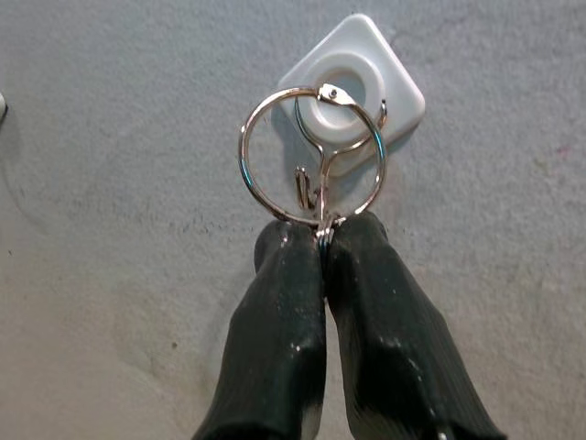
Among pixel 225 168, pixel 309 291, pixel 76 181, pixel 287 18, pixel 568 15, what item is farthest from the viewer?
pixel 76 181

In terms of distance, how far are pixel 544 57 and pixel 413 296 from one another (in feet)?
0.24

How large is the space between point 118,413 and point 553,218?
0.25 meters

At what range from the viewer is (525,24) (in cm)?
9.3

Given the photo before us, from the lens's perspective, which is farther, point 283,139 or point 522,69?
point 283,139

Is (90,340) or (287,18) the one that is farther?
(90,340)

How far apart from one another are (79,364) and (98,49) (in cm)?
18.6

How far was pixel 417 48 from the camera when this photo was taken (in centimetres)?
10.5

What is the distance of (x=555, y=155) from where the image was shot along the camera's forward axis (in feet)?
0.31

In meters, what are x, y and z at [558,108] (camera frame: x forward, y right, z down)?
(0.093, 0.067, -0.027)

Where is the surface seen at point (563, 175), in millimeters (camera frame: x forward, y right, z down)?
(95, 70, -10)

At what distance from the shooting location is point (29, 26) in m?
0.18

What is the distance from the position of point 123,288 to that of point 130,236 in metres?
0.03

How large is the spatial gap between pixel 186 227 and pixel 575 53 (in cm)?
14.4

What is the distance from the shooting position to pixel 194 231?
16.3 centimetres

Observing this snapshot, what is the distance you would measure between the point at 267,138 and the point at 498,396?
4.47 inches

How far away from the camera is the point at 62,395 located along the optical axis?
0.829 feet

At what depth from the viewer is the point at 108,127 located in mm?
174

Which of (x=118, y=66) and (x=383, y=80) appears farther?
(x=118, y=66)

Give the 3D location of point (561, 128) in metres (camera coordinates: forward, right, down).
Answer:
(0.093, 0.068, -0.022)

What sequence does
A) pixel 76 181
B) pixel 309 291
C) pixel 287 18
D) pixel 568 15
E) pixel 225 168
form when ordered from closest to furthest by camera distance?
pixel 309 291, pixel 568 15, pixel 287 18, pixel 225 168, pixel 76 181

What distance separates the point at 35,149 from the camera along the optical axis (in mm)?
204

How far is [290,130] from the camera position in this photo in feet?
0.42
